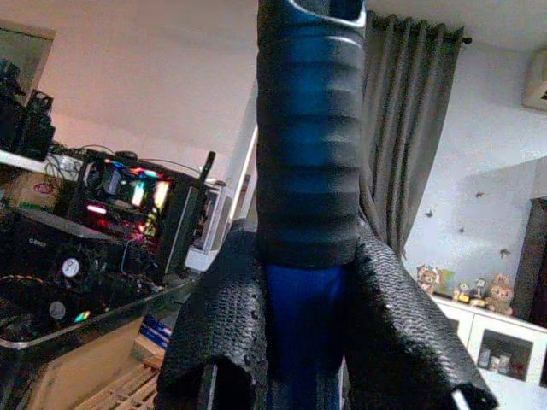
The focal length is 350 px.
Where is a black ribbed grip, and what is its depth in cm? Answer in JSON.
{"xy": [310, 51], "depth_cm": 6.3}
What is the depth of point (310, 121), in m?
0.064
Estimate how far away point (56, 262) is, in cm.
94.0
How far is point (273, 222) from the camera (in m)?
0.069
